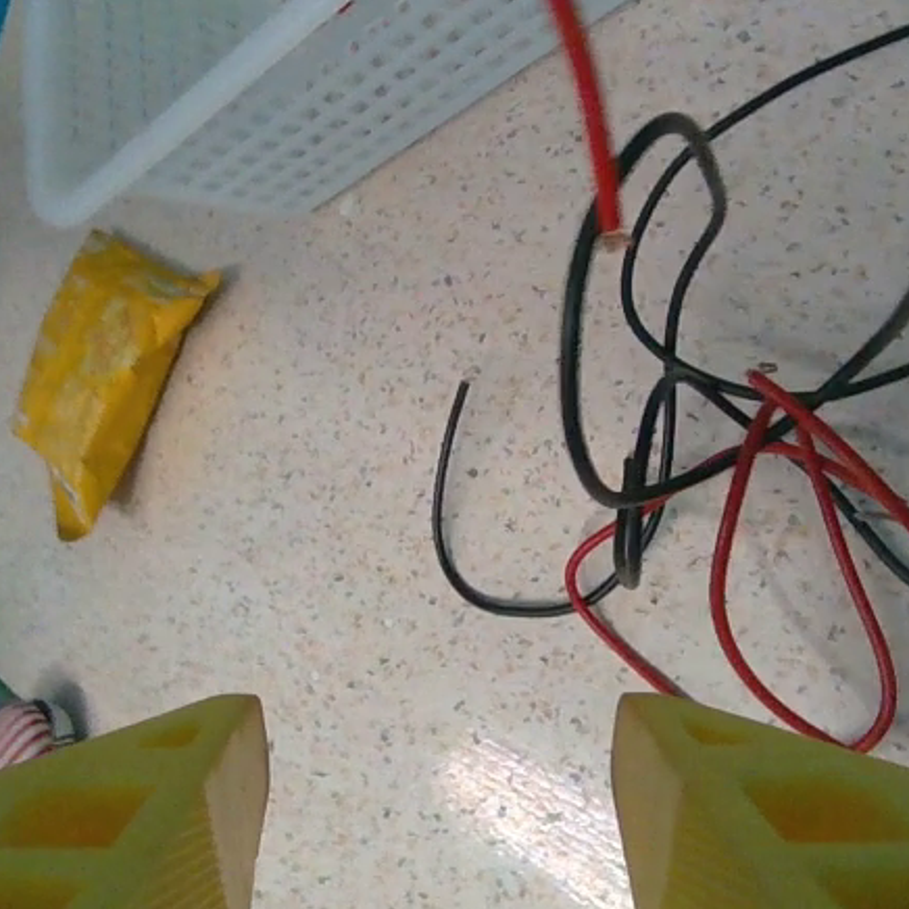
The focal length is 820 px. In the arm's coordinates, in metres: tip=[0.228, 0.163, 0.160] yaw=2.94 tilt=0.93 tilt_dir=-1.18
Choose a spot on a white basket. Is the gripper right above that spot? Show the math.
White basket: at (222, 65)
Going straight down, the gripper lands at: (788, 692)
Error right in the image ≈ -0.107 m
Error up in the image ≈ 0.174 m
Image right, in the arm's axes = (cos(yaw), sin(yaw)) = (cos(2.94), sin(2.94)) = (-0.980, 0.200)
Image up, in the arm's axes = (-sin(yaw), cos(yaw)) = (-0.200, -0.980)
Move = error right × image right + error up × image up = -0.107 × (-0.980, 0.200) + 0.174 × (-0.200, -0.980) = (0.070, -0.192) m
New position = tip + move = (0.228, 0.163) + (0.070, -0.192) = (0.298, -0.029) m
Length of the move = √(0.070² + (-0.192)²) = 0.204 m
Lined up (within 0.02 m)? 0.204 ≥ 0.02, so no
